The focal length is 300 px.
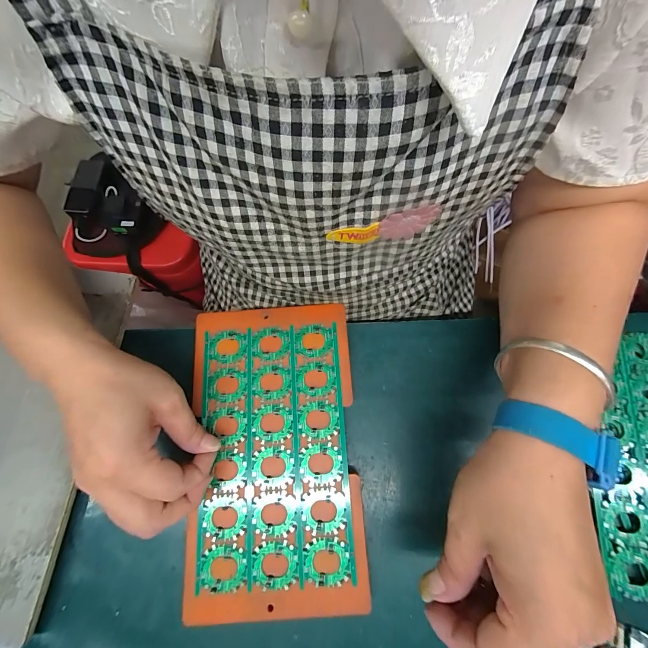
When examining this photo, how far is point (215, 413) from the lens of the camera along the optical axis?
256mm

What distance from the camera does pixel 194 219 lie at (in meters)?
0.202

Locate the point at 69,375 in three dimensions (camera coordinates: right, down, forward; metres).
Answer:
(-0.161, 0.032, 0.188)

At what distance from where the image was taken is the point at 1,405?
260 millimetres

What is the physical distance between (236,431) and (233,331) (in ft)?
0.289

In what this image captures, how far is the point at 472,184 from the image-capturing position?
175 mm

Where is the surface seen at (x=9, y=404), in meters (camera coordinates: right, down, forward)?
(-0.275, 0.070, 0.260)

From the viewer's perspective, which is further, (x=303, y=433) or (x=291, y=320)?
(x=291, y=320)

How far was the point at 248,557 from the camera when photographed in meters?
0.227

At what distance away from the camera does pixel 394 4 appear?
101 mm

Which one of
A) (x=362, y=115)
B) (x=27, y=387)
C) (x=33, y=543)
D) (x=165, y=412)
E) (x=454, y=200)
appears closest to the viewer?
(x=362, y=115)

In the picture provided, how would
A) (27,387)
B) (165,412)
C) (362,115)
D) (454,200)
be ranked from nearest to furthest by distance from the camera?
(362,115)
(454,200)
(165,412)
(27,387)

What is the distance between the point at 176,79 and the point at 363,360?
0.233 meters

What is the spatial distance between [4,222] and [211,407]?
0.215m

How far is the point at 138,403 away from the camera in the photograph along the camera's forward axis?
191mm

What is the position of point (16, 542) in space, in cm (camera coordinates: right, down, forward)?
(-24.2, 17.1, 23.4)

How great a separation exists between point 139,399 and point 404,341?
217mm

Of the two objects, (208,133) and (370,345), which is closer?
(208,133)

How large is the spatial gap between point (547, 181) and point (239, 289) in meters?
0.302

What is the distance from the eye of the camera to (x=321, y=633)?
22.9 centimetres

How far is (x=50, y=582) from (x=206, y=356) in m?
0.208

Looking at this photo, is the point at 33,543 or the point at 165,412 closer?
the point at 165,412

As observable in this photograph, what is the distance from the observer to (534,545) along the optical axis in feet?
0.456
